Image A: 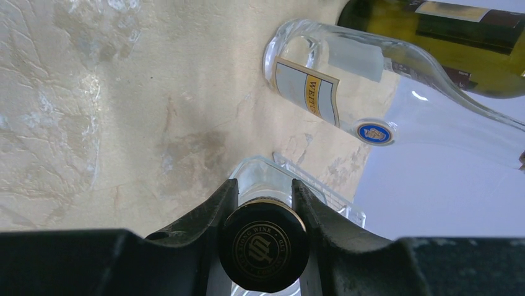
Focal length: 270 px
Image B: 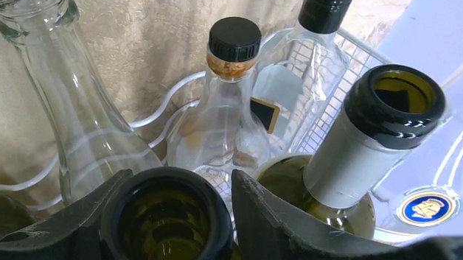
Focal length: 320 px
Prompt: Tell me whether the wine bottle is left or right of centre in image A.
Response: Right.

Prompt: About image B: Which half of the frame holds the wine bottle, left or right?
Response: Right.

